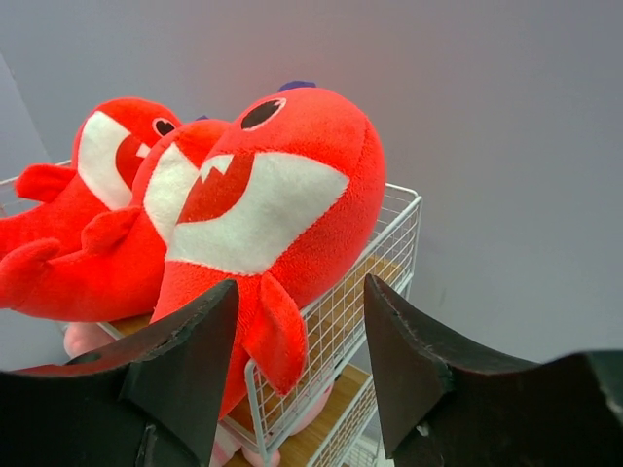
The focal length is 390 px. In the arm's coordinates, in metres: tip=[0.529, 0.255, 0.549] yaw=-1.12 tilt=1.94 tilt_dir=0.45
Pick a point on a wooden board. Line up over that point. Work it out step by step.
Wooden board: at (299, 447)
Where the gripper would land: (300, 304)
Error right in the picture ≈ -0.010 m
Error up in the picture ≈ 0.094 m (measured parallel to the ground, though from here the point appears below the landing spot)
Picture right, in the arm's axes = (cos(yaw), sin(yaw)) = (cos(-1.12), sin(-1.12)) = (0.436, -0.900)
Picture up, in the arm's axes = (-sin(yaw), cos(yaw)) = (0.900, 0.436)
Move = error right · picture right + error up · picture up = -0.010 · (0.436, -0.900) + 0.094 · (0.900, 0.436) = (0.080, 0.050) m
Target = tip + move = (0.529, 0.255) + (0.080, 0.050) = (0.609, 0.305) m
Length of the move = √(0.080² + 0.050²) = 0.094 m
Lined up before the move (within 0.02 m)? 0.094 ≥ 0.02, so no
